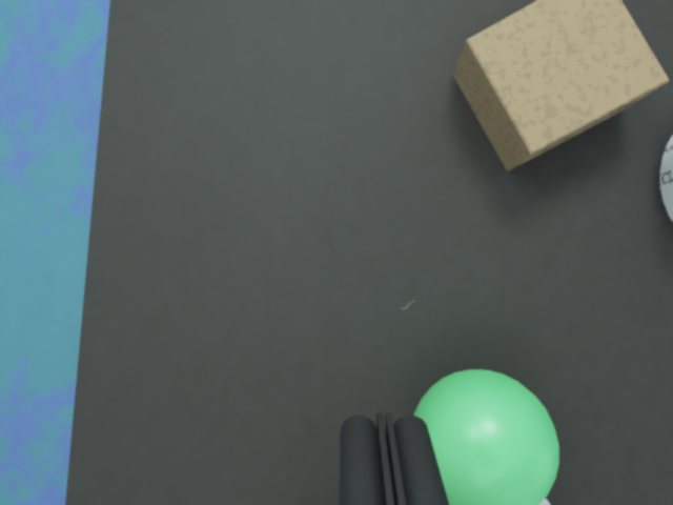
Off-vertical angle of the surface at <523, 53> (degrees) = 90
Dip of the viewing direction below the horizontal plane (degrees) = 84
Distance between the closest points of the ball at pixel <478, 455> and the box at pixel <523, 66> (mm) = 98
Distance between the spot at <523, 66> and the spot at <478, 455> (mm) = 164
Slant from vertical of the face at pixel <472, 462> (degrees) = 68
